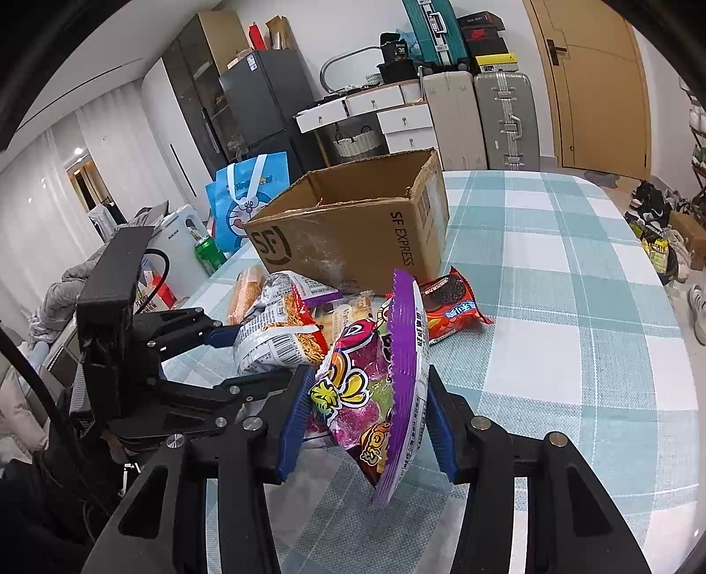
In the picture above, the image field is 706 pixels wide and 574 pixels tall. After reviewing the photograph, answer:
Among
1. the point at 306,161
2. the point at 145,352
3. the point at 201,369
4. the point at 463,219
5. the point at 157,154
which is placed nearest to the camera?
the point at 145,352

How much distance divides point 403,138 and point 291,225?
1706mm

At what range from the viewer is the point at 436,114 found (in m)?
1.34

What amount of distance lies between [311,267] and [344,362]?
0.18 meters

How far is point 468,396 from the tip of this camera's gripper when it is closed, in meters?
0.09

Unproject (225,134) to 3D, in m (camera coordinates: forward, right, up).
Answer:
(2.044, -1.401, 1.711)

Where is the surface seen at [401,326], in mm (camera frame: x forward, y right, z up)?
(92, 12, -7)

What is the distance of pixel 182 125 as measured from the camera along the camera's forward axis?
2.02m

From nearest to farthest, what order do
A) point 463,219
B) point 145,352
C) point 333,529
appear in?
point 333,529, point 145,352, point 463,219

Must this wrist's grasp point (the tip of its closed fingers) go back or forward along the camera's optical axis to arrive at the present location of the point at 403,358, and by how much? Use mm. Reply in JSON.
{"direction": "back", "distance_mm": 42}

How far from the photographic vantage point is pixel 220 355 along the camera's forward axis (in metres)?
0.28

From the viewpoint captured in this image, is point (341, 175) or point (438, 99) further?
point (438, 99)

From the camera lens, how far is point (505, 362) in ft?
0.59

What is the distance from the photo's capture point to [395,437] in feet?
0.27

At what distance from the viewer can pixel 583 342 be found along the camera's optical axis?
163mm

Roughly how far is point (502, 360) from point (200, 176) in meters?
3.50

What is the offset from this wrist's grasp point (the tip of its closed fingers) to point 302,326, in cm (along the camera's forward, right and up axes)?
(6.9, -4.9, 2.0)

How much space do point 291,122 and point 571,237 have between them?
7.260 ft

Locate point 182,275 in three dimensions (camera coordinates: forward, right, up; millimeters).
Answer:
(615, -502, 80)

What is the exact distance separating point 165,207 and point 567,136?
308.0 centimetres

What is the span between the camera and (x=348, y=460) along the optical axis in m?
0.16

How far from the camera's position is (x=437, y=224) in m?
0.26

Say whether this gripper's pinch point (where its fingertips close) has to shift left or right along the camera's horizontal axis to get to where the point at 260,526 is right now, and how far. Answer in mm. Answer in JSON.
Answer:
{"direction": "left", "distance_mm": 24}

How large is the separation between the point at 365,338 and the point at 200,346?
293 millimetres

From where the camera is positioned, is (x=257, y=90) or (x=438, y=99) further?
(x=257, y=90)

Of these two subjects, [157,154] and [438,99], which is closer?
[438,99]

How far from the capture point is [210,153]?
225.2 centimetres
